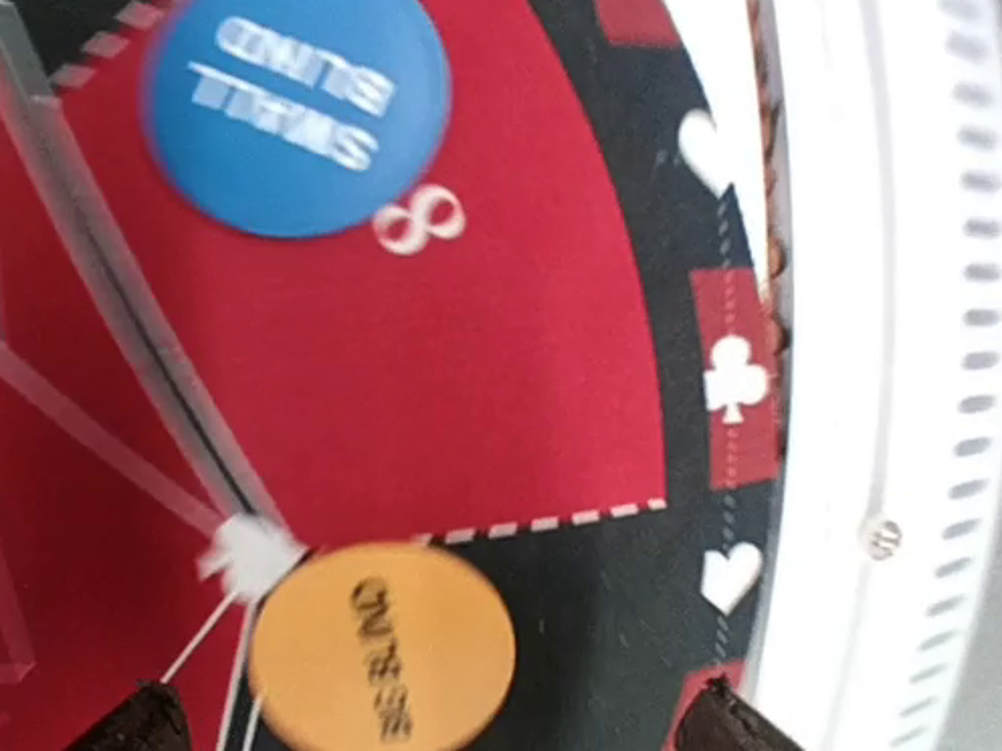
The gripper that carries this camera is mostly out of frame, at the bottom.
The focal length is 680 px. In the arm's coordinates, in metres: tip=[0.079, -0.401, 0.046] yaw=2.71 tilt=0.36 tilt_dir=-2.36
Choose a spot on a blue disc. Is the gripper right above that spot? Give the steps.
Blue disc: at (295, 105)
Where the gripper would land: (419, 653)
Gap right in the picture: about -0.019 m
Gap up in the picture: about 0.095 m
Picture right, in the arm's axes = (cos(yaw), sin(yaw)) = (cos(2.71), sin(2.71)) = (-0.908, 0.418)
Picture up, in the arm's axes = (-sin(yaw), cos(yaw)) = (-0.418, -0.908)
Move = gap right * picture right + gap up * picture up = -0.019 * (-0.908, 0.418) + 0.095 * (-0.418, -0.908) = (-0.022, -0.094) m
Target = tip + move = (0.079, -0.401) + (-0.022, -0.094) = (0.057, -0.495) m
Length of the move = sqrt((-0.022)^2 + (-0.094)^2) = 0.097 m
Lined up (within 0.02 m)? 0.097 >= 0.02, so no
